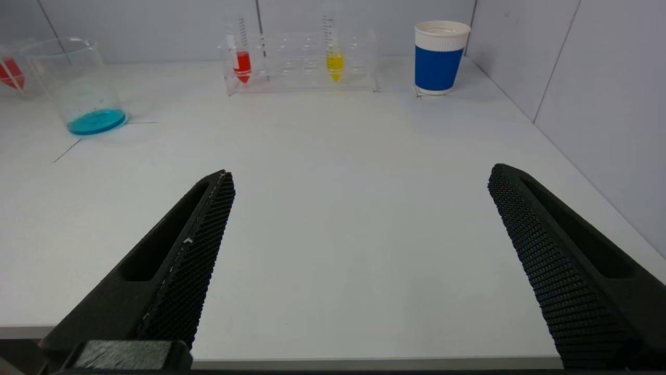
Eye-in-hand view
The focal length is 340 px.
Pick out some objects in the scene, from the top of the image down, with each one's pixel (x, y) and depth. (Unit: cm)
- tube with red liquid: [237, 38], 49.9 cm
- blue paper cup: [440, 45], 45.3 cm
- tube with yellow liquid: [335, 58], 52.0 cm
- clear test tube rack: [291, 62], 58.5 cm
- clear plastic cup: [70, 71], 38.9 cm

